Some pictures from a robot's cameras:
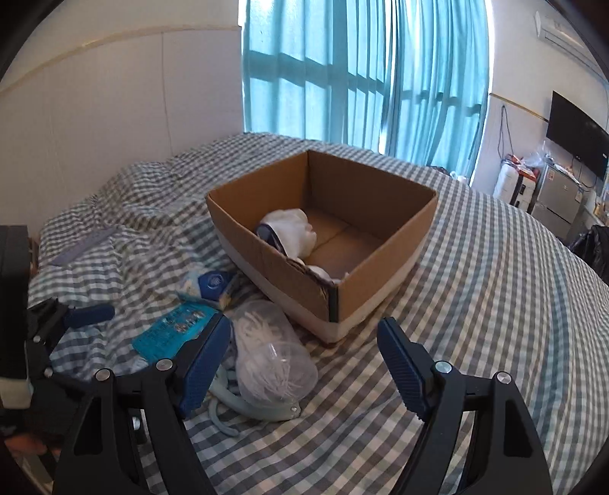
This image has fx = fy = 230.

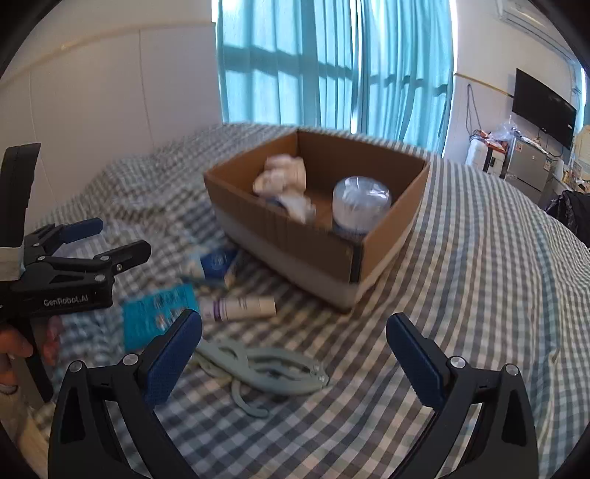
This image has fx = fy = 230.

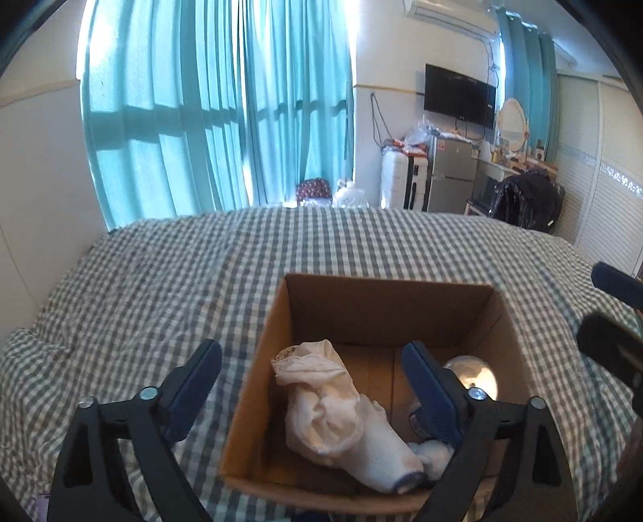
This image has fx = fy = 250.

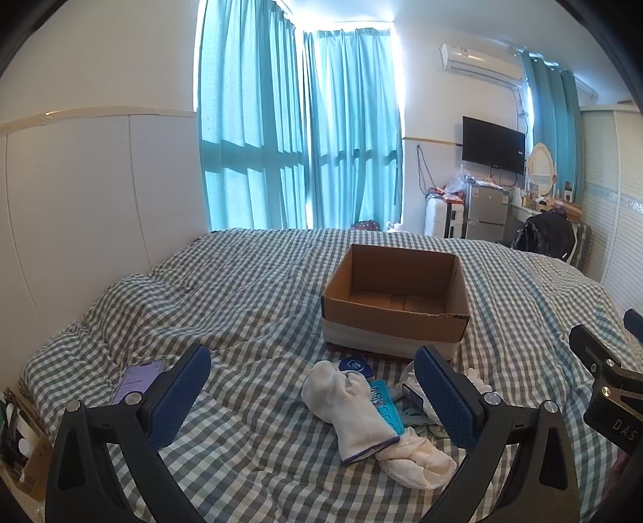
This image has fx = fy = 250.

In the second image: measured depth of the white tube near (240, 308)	22 cm
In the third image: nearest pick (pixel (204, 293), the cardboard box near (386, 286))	the cardboard box near (386, 286)
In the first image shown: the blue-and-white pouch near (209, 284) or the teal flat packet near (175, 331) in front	the teal flat packet
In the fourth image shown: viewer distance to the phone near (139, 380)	28 cm
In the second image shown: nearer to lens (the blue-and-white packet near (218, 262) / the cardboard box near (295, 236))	the cardboard box
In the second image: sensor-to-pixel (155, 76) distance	49 cm
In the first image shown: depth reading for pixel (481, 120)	130 cm
